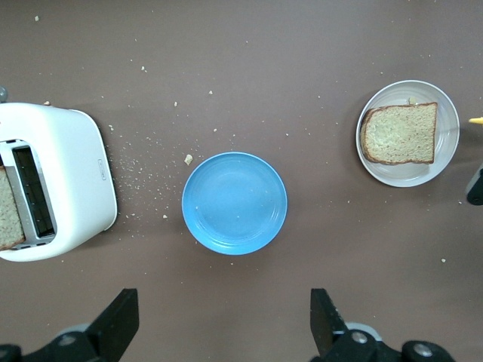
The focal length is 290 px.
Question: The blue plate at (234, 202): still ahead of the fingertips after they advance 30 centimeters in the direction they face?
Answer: Yes

